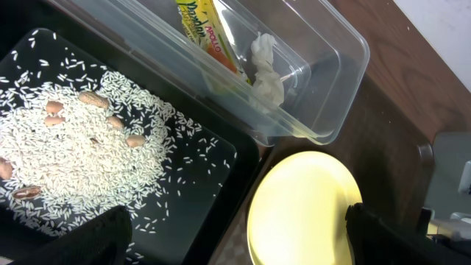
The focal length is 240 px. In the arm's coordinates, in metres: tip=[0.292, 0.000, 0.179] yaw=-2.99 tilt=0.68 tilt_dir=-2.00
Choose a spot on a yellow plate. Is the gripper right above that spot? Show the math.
Yellow plate: at (307, 191)
Where the gripper would land: (167, 177)
Gap right in the picture ≈ 0.191 m
Gap up in the picture ≈ -0.023 m
Picture right, in the arm's axes = (cos(yaw), sin(yaw)) = (cos(-2.99), sin(-2.99)) = (-0.989, -0.151)
Picture up, in the arm's axes = (-sin(yaw), cos(yaw)) = (0.151, -0.989)
Move = gap right × picture right + gap up × picture up = 0.191 × (-0.989, -0.151) + (-0.023) × (0.151, -0.989) = (-0.192, -0.006) m
Goal = tip + move = (0.292, 0.000) + (-0.192, -0.006) = (0.100, -0.006) m
Length of the move = √((-0.192)² + (-0.006)²) = 0.192 m
Lined up (within 0.02 m)? 0.192 ≥ 0.02, so no
